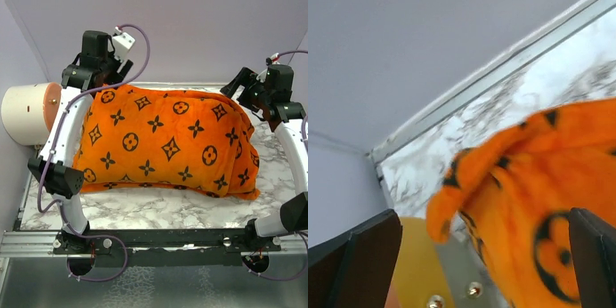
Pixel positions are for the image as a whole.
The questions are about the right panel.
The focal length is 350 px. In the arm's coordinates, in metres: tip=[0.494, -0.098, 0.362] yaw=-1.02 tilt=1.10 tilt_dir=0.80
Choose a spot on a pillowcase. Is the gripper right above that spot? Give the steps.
Pillowcase: at (507, 167)
Spot straight below the gripper: (610, 225)
Offset right in the image ≈ -0.040 m
Offset up in the image ≈ 0.042 m
Image right, in the arm's axes = (cos(yaw), sin(yaw)) = (cos(-1.02), sin(-1.02)) = (0.523, -0.852)
Image up, in the arm's axes = (-sin(yaw), cos(yaw)) = (0.852, 0.523)
Move = offset right × image right + offset up × image up = -0.040 × (0.523, -0.852) + 0.042 × (0.852, 0.523) = (0.015, 0.056) m
Goal = tip + move = (0.494, -0.098) + (0.015, 0.056) = (0.509, -0.042) m
Length of the move = √(0.015² + 0.056²) = 0.058 m
Lined up (within 0.02 m)? 0.058 ≥ 0.02, so no
